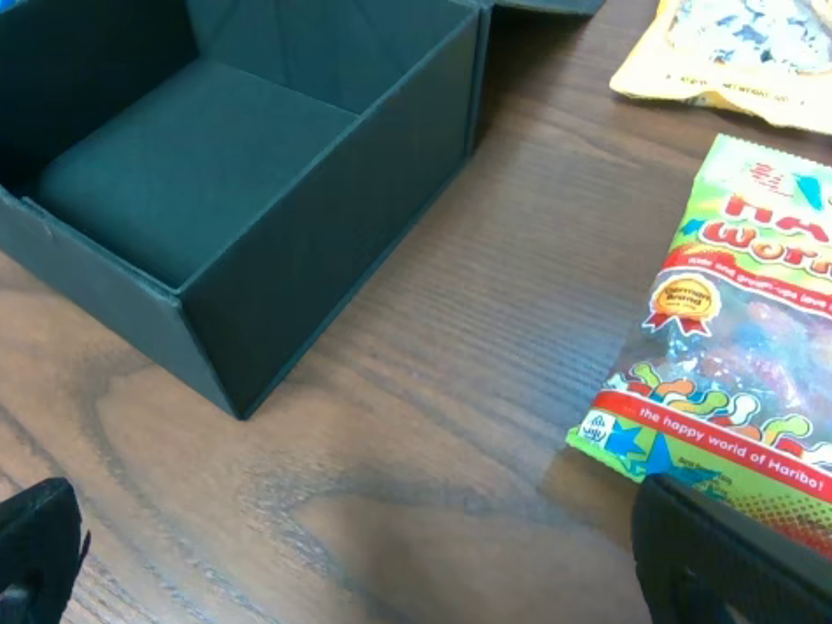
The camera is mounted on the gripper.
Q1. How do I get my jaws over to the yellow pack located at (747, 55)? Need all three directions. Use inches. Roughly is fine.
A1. right 8 in, up 3 in and forward 10 in

